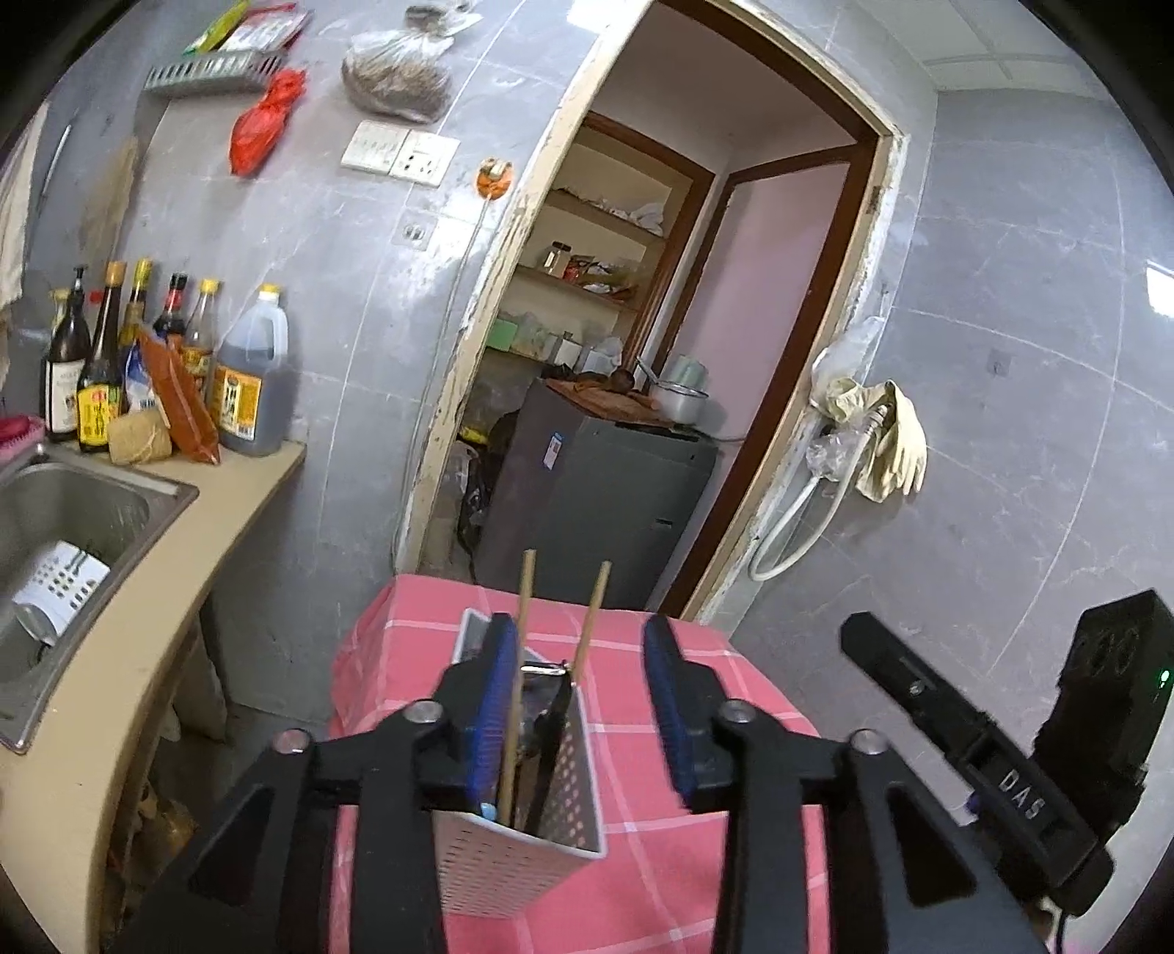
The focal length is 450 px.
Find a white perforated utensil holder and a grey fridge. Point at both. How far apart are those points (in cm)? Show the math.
White perforated utensil holder: at (514, 845), depth ≈ 13.7 cm
Grey fridge: at (588, 507), depth ≈ 130.0 cm
Difference across the image ≈ 14.5 cm
Depth difference = 130.0 − 13.7 = 116.3 cm
Straight-line distance = √(difference across the image² + depth difference²) = √(14.5² + 116.3²) = 117.2 cm
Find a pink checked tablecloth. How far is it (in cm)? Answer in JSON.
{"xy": [757, 686], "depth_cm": 51.6}
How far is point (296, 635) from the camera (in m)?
0.807
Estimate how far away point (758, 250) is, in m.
1.370
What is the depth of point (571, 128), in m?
0.551
